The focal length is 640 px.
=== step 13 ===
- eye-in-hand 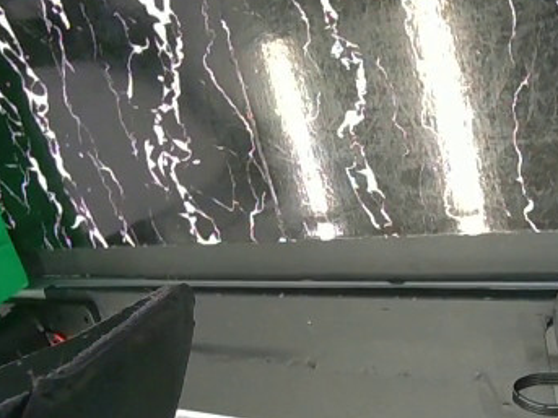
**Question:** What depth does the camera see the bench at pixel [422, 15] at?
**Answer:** 13.1 in

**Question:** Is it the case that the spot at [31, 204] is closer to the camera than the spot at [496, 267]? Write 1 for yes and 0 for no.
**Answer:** 0

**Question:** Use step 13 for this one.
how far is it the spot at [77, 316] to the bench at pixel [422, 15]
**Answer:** 17.2 in

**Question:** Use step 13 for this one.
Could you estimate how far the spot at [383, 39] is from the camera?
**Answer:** 13.8 in

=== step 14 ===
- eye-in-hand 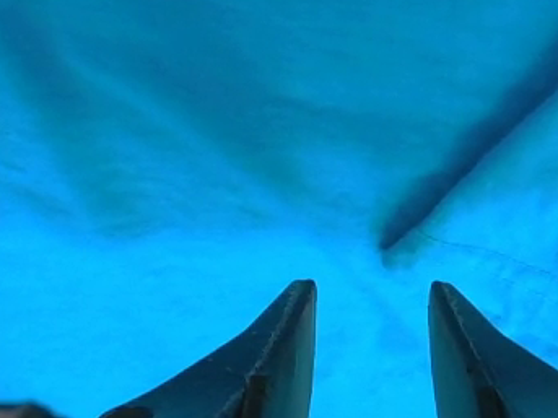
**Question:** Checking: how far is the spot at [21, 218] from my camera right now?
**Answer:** 6.9 in

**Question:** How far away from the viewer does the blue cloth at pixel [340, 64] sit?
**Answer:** 5.4 in

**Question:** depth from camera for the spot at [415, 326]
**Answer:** 7.8 in

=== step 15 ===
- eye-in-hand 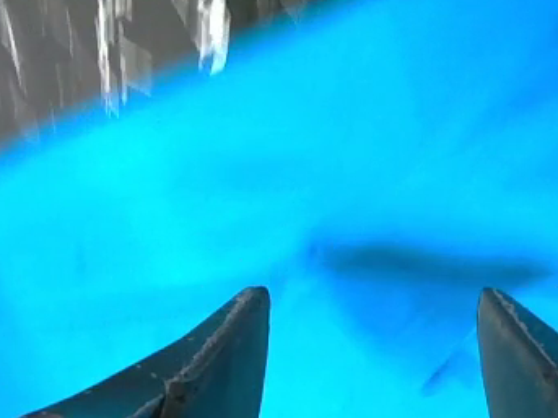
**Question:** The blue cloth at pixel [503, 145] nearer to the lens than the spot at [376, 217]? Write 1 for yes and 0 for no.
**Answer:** 1

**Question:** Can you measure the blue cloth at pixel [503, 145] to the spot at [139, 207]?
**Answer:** 7.8 in

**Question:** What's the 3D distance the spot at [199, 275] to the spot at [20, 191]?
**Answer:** 5.1 in

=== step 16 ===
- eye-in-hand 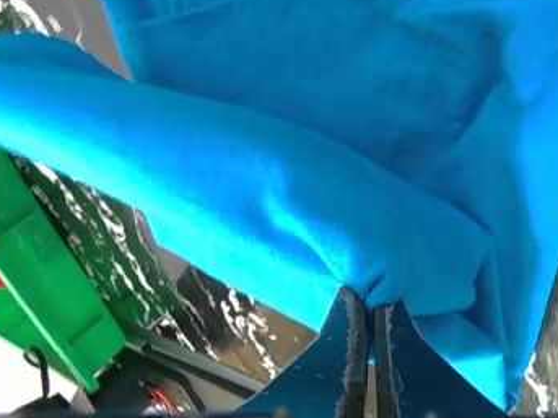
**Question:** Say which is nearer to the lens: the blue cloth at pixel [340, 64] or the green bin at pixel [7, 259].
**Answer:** the blue cloth

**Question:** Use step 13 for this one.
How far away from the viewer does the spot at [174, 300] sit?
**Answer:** 5.7 in

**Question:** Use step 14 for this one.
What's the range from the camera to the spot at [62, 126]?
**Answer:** 6.0 in

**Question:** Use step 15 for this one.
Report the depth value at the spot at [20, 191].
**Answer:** 15.8 in

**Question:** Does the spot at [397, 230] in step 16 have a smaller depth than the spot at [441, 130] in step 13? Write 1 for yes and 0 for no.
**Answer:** 1

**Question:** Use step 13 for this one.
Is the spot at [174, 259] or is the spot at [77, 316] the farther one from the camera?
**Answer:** the spot at [77, 316]

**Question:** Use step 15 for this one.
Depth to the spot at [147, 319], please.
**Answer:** 15.3 in

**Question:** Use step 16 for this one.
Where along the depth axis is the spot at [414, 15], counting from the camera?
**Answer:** 8.1 in

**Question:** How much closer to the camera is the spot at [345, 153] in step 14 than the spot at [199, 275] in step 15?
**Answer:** 7.6 in

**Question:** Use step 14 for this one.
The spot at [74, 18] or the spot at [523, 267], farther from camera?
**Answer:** the spot at [523, 267]

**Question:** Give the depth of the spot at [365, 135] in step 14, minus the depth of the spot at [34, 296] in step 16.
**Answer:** -17.7 in

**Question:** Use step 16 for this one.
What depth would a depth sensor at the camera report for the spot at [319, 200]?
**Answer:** 6.2 in

